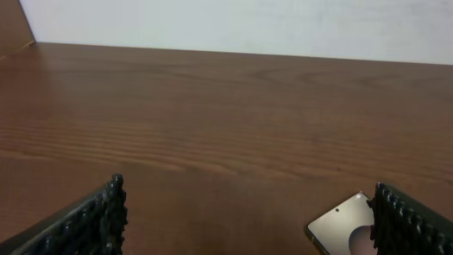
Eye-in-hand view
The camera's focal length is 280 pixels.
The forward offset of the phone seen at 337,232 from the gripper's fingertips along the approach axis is 10 cm.
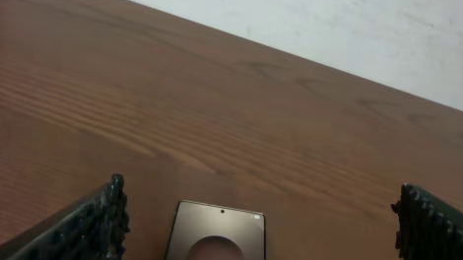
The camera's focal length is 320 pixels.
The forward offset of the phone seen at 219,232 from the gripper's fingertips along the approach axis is 11 cm.
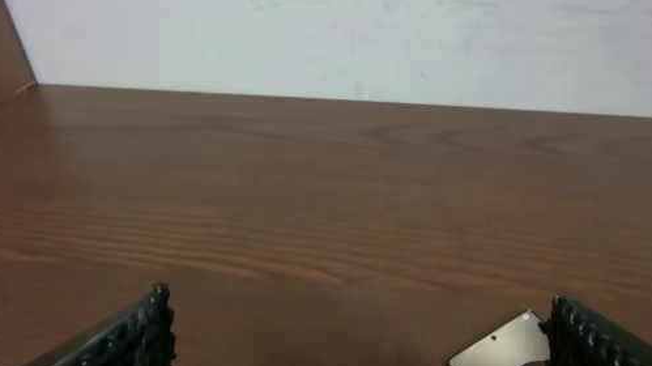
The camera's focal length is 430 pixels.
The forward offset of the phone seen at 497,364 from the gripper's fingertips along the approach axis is 11 cm.
